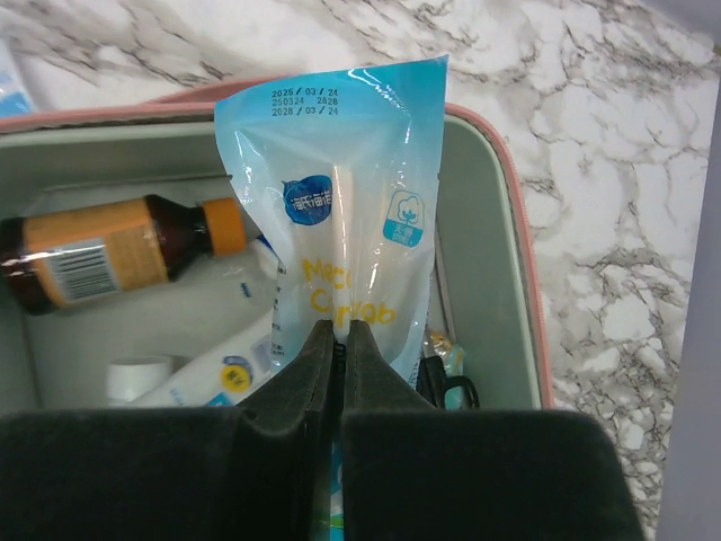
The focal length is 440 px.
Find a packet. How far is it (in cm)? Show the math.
Location: (331, 154)
Edges: (245, 209), (434, 221)
Apparent size = √((434 − 245)² + (221 − 209)²) = 189 px
Physical size ≈ 6.1 cm
Depth = focal length × physical size / apparent size = 440 × 6.1 / 189 = 14.2 cm
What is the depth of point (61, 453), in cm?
3.2
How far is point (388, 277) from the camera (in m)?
0.144
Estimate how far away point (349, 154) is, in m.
0.137
